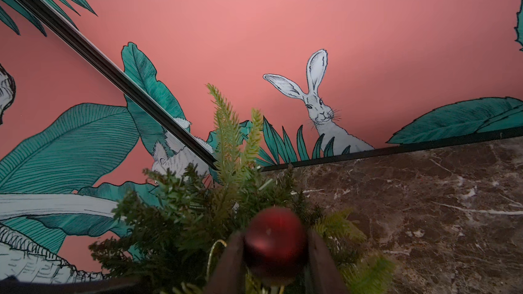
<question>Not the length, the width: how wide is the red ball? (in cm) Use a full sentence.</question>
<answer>The red ball is roughly 2.4 cm across.</answer>
